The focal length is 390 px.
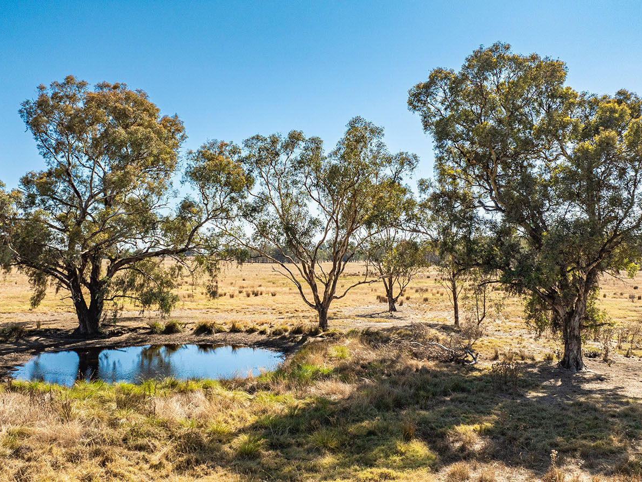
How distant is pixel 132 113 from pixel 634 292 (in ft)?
215

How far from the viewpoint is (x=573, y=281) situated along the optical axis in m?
16.3

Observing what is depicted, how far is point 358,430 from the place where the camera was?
370 inches

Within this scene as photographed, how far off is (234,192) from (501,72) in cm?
1536

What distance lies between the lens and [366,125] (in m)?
23.3

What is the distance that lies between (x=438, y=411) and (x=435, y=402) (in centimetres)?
90

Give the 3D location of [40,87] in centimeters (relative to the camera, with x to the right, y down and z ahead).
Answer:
(-1705, -931, 2222)

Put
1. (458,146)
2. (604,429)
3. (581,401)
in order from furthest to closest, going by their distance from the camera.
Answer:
(458,146), (581,401), (604,429)

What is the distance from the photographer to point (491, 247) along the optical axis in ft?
55.7

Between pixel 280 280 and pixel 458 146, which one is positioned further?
pixel 280 280

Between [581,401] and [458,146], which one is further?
[458,146]

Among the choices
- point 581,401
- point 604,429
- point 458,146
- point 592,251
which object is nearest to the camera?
point 604,429

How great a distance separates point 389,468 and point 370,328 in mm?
19127

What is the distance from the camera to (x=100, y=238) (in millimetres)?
22058

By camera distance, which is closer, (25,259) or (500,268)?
(500,268)

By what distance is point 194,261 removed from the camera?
25204 millimetres

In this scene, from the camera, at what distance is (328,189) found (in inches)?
957

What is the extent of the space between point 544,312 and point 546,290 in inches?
96.7

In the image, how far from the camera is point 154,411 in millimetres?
9197

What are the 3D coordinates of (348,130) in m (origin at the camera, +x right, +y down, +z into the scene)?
(1.57, -6.59, 23.42)

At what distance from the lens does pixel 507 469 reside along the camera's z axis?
805 cm

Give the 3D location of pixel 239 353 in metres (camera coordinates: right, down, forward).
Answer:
(-4.83, 6.59, 22.43)

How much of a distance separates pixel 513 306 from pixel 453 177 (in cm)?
2853
